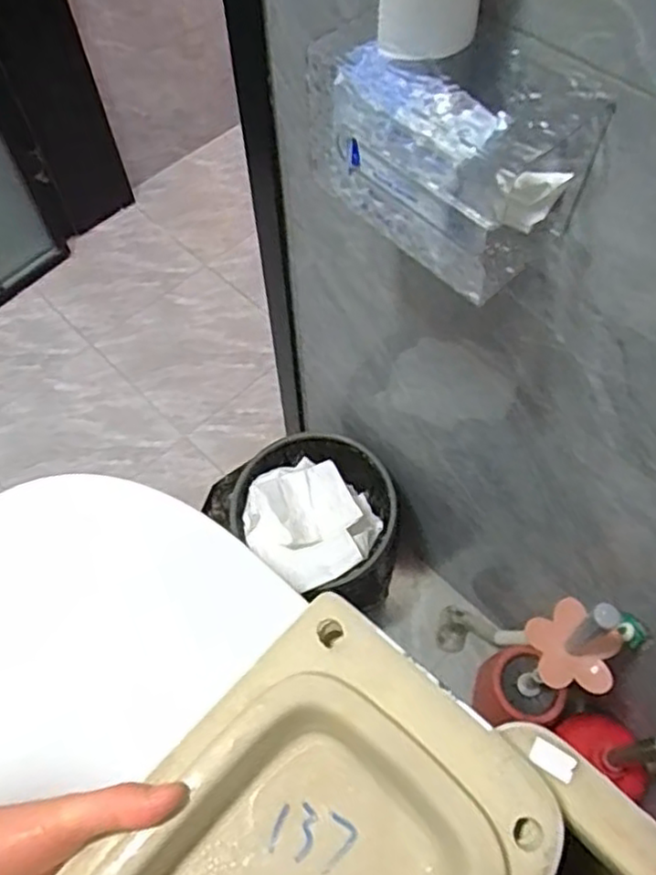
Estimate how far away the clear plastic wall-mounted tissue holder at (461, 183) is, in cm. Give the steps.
Edge pixels: (308, 106), (615, 106)
Actual size ≈ 20.7 cm
Size in the image = 615 − 308 = 307 px
Focal length ≈ 690 px
Distance = focal length × actual size / size in the image = 690 × 20.7 / 307 = 46.5 cm
